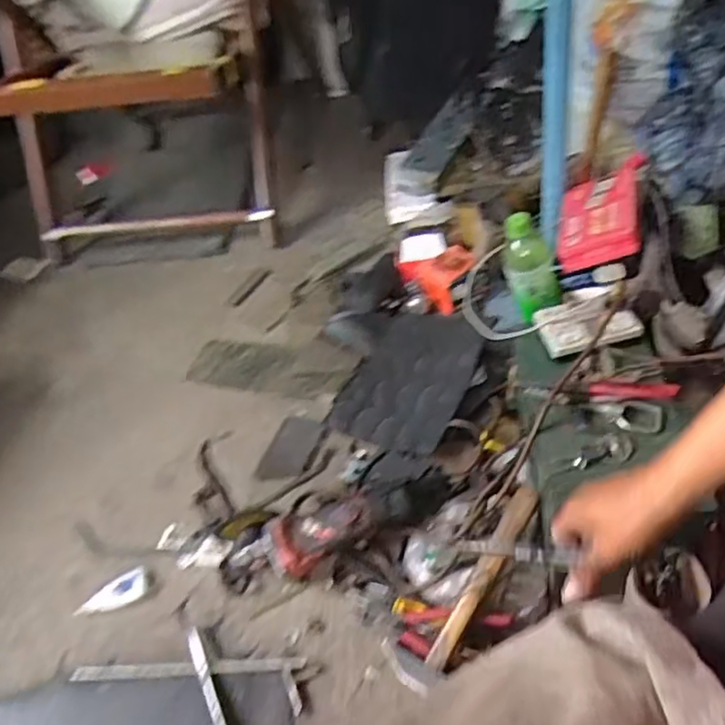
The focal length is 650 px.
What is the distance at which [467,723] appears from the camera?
0.994ft

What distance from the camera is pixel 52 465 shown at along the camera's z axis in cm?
100.1

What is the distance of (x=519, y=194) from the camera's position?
107.6 cm

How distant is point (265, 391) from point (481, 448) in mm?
378

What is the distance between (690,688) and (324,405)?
777mm

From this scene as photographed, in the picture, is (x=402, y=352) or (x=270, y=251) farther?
(x=270, y=251)

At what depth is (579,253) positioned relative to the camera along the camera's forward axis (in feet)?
2.704

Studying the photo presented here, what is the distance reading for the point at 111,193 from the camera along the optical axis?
1455 mm

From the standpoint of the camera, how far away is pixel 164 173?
1528 millimetres

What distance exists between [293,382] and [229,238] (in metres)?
0.402

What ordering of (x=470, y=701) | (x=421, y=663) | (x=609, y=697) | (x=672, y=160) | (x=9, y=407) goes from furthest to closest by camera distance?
(x=9, y=407)
(x=672, y=160)
(x=421, y=663)
(x=470, y=701)
(x=609, y=697)

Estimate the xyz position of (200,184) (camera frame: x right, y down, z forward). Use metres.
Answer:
(-0.357, -0.391, 1.567)

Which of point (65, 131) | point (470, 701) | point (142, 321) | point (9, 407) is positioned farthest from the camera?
point (65, 131)

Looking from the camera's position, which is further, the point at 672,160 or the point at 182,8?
the point at 182,8

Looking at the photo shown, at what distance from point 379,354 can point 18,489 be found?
55.7 cm

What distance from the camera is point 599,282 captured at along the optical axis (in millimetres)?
862

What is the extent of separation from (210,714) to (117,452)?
1.477ft

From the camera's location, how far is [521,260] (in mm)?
890

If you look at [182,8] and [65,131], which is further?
[65,131]

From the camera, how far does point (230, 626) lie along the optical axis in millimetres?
780

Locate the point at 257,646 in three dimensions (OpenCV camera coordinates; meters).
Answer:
(-0.121, 0.331, 0.740)

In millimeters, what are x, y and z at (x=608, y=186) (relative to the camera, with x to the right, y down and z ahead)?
(330, -232, 871)

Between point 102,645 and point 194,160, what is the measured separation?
1.130m
